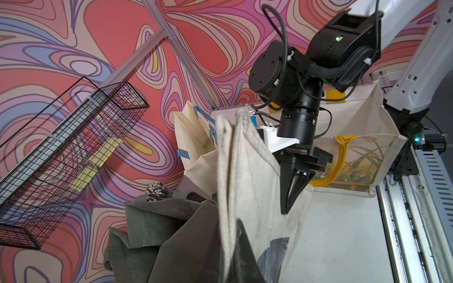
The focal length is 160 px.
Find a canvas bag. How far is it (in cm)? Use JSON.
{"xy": [364, 140], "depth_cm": 29.5}
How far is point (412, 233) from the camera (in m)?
0.35
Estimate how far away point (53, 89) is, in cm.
44.3
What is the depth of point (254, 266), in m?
0.06
